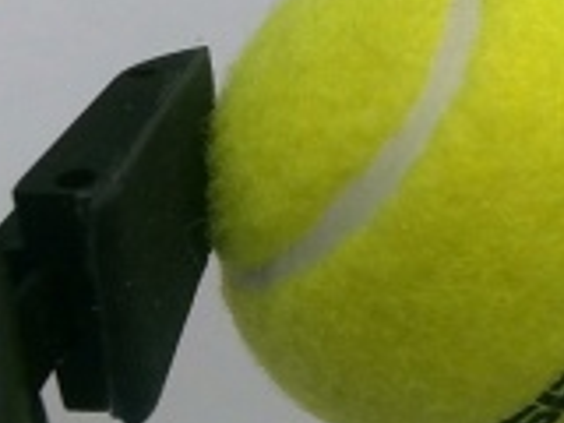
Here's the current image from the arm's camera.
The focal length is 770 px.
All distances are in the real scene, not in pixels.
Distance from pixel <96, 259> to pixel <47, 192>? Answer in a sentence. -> The Euclidean distance from pixel <47, 192> to pixel <96, 259> measures 0.008 metres.
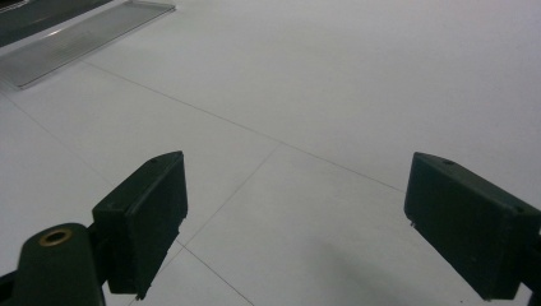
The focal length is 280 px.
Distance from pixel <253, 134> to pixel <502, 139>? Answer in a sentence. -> The Euclidean distance from pixel <502, 139> to pixel <253, 134> measures 0.159 metres.
